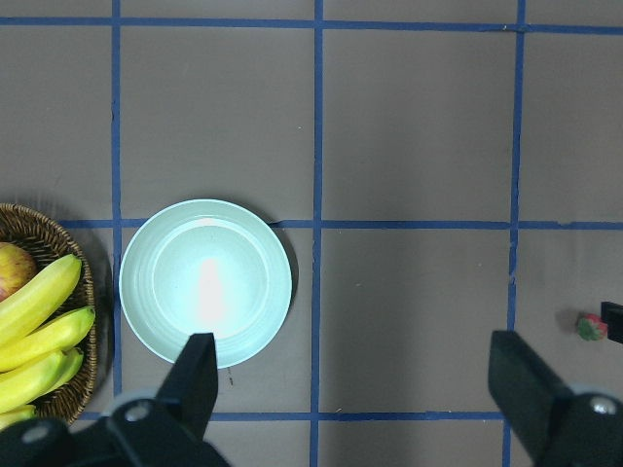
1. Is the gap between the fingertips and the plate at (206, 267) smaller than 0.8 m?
yes
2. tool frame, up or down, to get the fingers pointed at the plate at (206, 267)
down
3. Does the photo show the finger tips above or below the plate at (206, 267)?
below
